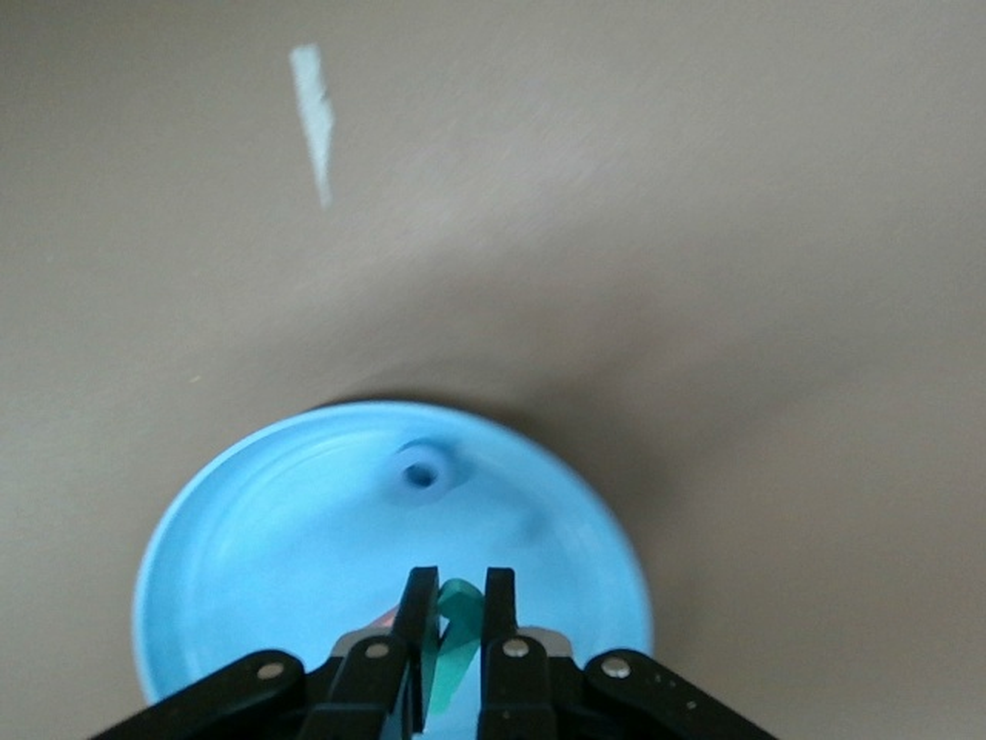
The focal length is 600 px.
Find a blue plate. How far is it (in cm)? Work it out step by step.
Position in the image: (293, 540)
Edge pixels: (144, 561), (613, 520)
Size in pixels = sqrt((613 - 144)**2 + (561 - 520)**2) = 471 px
Physical size ~ 17.6 cm
Depth = focal length * physical size / size in pixels = 600 * 17.6 / 471 = 22.4 cm
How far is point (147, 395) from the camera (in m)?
0.235
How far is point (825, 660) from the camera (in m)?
0.255
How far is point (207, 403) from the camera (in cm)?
23.6
